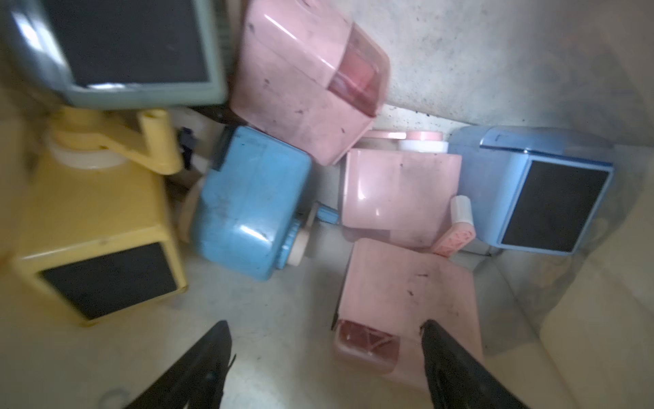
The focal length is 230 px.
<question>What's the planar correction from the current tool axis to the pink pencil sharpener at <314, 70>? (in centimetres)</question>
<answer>left 0.6 cm, up 9.2 cm</answer>
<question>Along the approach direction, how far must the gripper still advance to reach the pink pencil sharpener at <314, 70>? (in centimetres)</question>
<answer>6.1 cm</answer>
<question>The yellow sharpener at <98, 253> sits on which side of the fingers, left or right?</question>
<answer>left</answer>
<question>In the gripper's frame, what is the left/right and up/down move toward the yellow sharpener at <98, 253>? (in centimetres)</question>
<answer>left 8.9 cm, up 3.2 cm</answer>
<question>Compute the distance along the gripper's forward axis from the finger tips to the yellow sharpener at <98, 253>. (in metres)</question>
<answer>0.009 m</answer>
